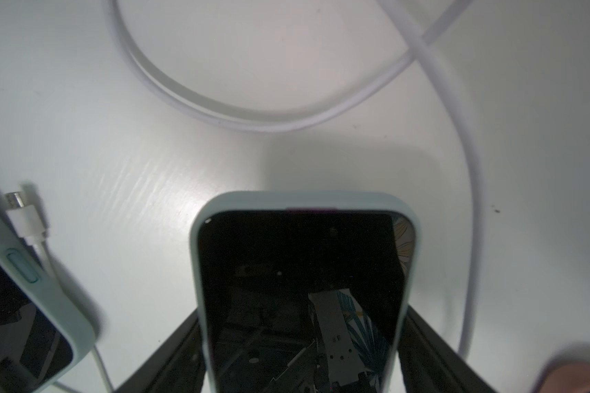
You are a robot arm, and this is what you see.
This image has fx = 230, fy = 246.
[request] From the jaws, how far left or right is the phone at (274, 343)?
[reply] 1.1 cm to the left
